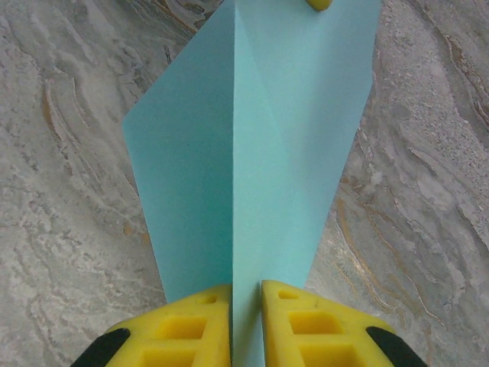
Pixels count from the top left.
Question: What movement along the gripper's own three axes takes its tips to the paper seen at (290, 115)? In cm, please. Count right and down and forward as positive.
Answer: [+1.8, -4.4, +5.8]

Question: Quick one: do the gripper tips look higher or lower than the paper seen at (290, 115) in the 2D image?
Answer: lower

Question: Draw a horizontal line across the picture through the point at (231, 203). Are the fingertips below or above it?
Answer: below

